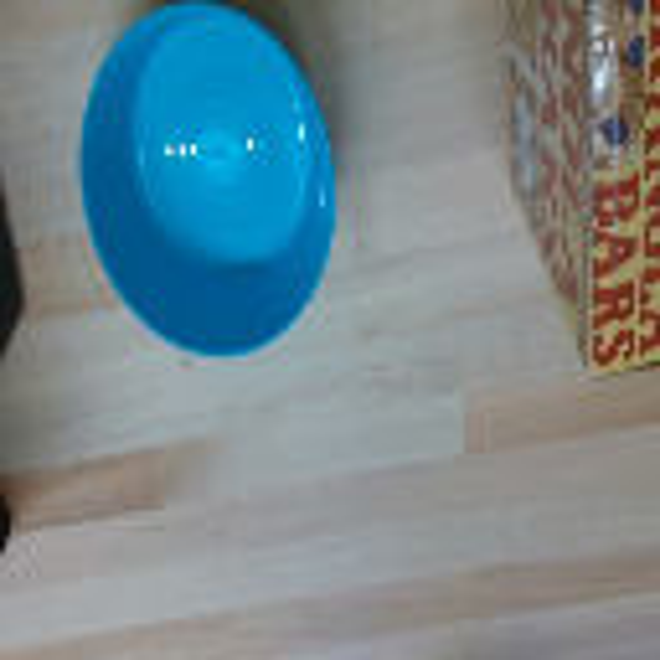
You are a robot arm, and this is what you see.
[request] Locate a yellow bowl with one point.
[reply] I'd need a view that shows the yellow bowl, and this one doesn't.
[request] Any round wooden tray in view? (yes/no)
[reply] No.
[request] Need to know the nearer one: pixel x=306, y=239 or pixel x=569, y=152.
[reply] Pretty sure it's pixel x=569, y=152.
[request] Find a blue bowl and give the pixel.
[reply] x=208, y=177
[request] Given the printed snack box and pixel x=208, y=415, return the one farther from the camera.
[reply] I think pixel x=208, y=415.
